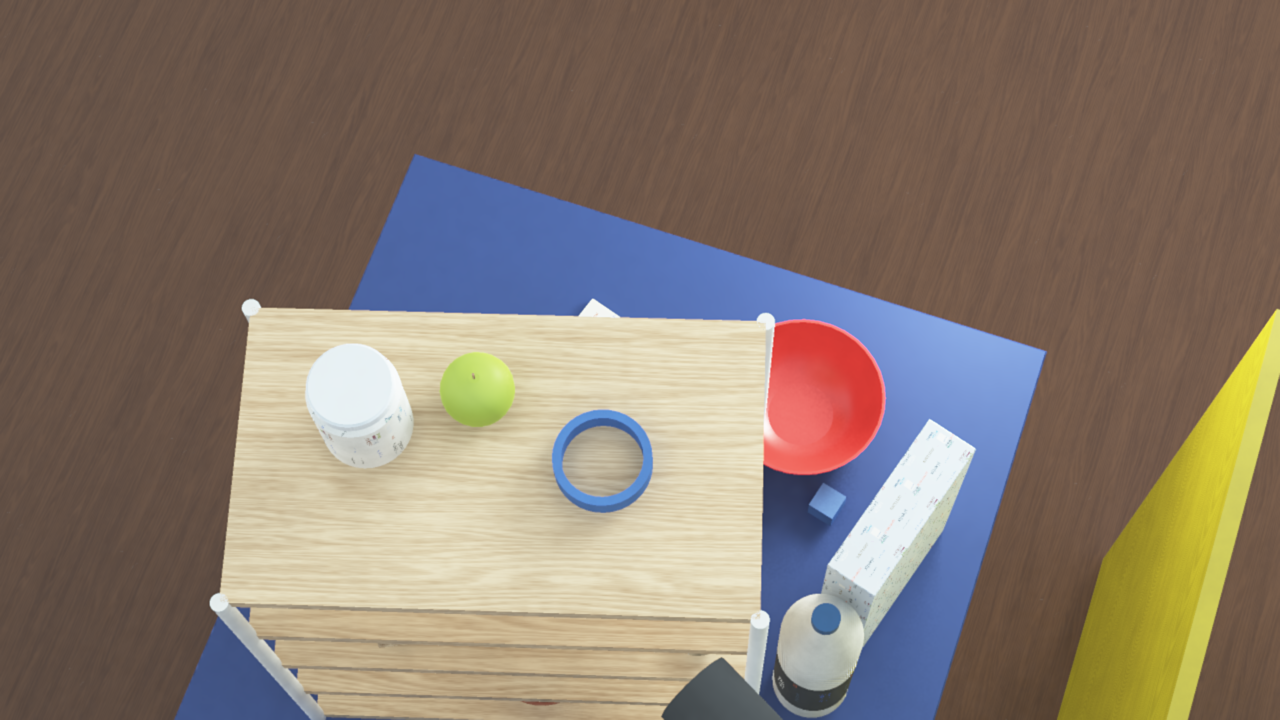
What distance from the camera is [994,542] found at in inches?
130.50

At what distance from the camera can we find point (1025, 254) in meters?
3.479

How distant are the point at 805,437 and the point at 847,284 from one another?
929 mm

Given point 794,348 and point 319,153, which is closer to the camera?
point 794,348

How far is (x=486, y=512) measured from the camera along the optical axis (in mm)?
1979

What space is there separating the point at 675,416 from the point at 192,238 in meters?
1.718

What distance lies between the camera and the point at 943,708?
10.591ft

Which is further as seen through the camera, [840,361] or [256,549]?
[840,361]

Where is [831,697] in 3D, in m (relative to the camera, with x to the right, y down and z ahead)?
(0.211, 0.372, 2.369)

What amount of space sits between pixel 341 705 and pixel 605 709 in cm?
30.3

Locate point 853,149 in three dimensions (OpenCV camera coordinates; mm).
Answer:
(353, -348, 3550)

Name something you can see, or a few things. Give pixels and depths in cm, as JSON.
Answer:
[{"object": "bottle", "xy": [817, 654], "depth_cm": 222.3}]

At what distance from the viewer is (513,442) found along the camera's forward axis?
200.2 centimetres

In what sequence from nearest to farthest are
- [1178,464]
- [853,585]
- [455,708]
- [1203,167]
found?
[853,585], [455,708], [1178,464], [1203,167]

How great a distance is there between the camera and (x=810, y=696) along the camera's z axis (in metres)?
2.351

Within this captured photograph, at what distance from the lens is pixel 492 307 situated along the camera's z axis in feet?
8.682

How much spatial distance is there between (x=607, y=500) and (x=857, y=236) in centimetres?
162.2

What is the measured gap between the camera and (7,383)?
3443 millimetres
